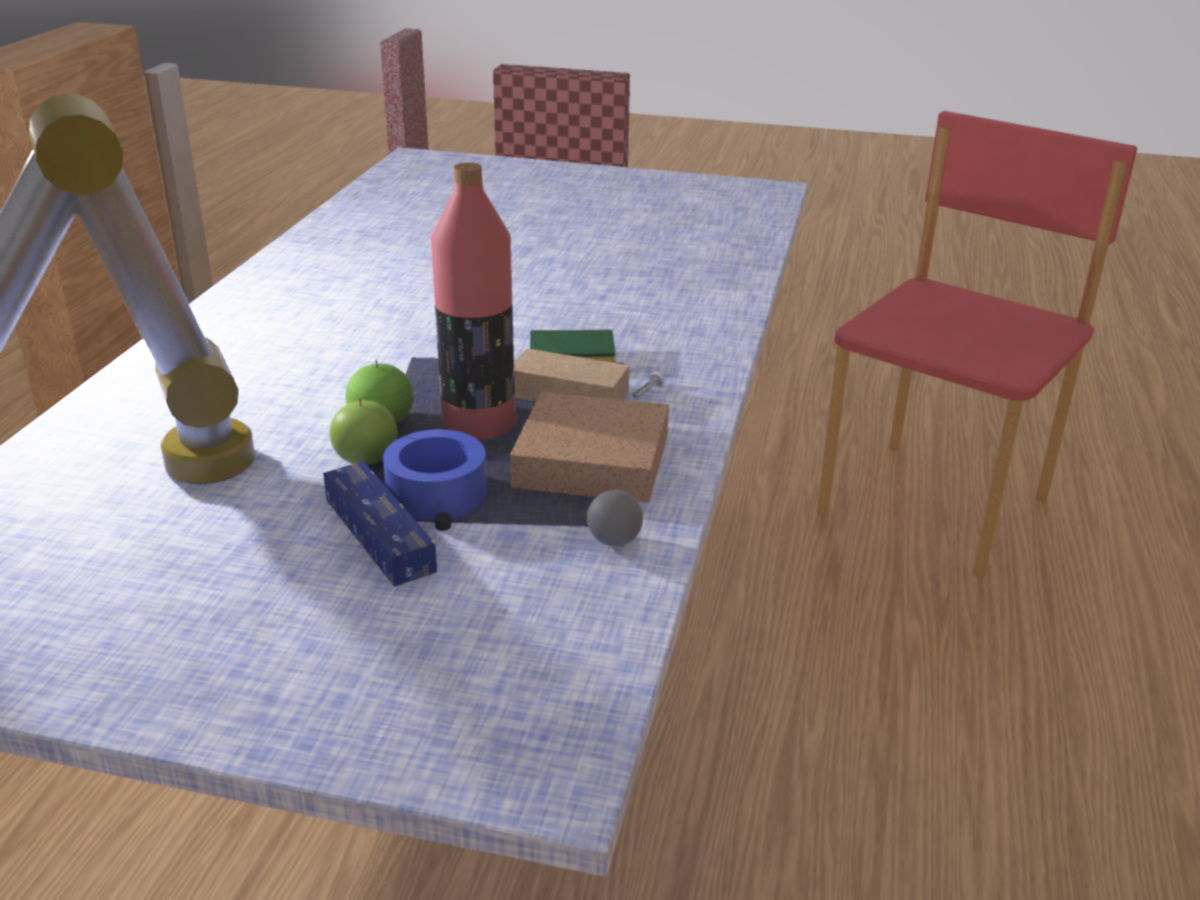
- farther from camera (the box at x=568, y=376 vs the ball at x=615, y=518): The box
- camera depth of the cap at x=443, y=521: 1.24m
- the spot at x=451, y=695 depth from viewpoint: 1.04m
- the spot at x=87, y=795 distance to camera: 2.04m
- the spot at x=344, y=377 camera range: 1.54m
